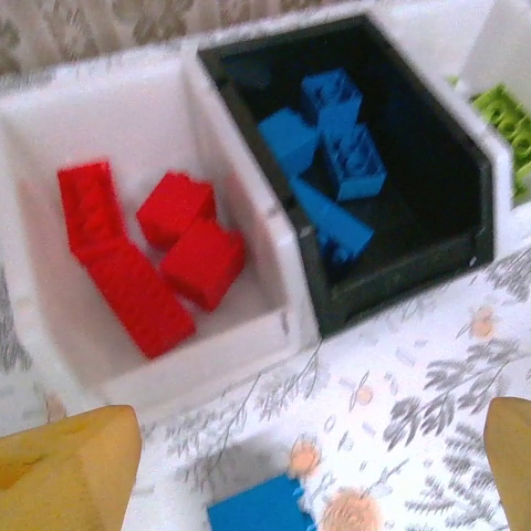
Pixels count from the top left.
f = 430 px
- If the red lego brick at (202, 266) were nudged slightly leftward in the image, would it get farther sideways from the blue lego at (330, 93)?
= yes
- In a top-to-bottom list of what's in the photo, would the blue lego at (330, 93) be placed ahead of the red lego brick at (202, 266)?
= yes
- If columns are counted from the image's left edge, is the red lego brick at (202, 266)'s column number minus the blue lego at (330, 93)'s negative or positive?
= negative
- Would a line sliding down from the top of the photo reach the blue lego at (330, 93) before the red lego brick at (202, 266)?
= yes
